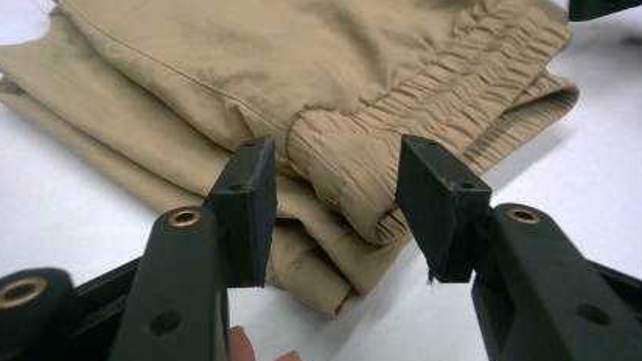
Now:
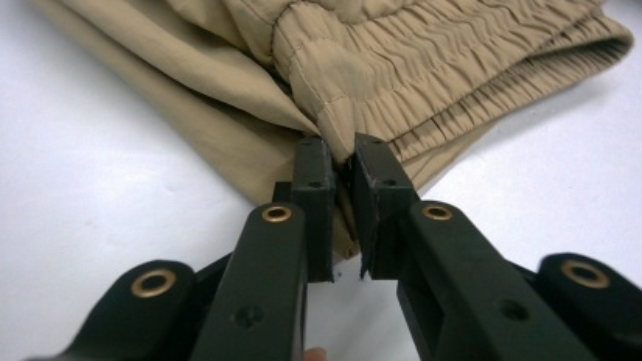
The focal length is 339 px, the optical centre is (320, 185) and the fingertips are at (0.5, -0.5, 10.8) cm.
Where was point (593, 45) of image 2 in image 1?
[548, 97]
